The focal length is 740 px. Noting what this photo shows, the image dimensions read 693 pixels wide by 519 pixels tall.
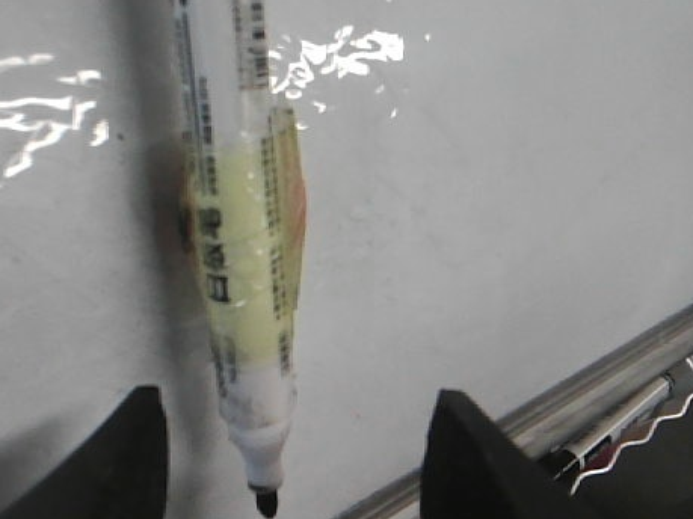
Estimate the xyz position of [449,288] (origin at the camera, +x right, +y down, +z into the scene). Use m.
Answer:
(0.027, 0.008, 0.197)

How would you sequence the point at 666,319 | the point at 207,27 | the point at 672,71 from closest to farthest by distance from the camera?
the point at 207,27
the point at 672,71
the point at 666,319

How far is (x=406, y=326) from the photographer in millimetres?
189

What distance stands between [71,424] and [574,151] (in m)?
0.156

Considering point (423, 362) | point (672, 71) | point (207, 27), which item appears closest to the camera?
point (207, 27)

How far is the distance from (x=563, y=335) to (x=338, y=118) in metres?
0.124

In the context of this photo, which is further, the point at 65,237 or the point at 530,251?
the point at 530,251

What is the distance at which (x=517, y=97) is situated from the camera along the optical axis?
0.194 meters

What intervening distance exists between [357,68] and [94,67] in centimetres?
5.8

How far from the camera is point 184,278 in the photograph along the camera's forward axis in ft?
0.471

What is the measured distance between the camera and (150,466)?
97mm

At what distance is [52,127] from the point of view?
4.69 inches

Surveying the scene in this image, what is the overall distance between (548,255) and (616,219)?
36mm

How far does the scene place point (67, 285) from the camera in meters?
0.128

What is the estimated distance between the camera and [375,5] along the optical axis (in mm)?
156

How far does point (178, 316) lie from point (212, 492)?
0.140 ft

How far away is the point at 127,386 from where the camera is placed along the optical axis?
0.462 feet

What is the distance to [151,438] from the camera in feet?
0.319

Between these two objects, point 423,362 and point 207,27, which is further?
point 423,362

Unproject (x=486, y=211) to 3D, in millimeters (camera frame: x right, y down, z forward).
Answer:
(37, -13, 199)

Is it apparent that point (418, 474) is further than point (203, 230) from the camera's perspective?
Yes

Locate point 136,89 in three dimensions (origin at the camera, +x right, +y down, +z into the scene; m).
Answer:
(-0.037, -0.030, 0.127)

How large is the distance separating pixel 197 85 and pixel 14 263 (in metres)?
0.043
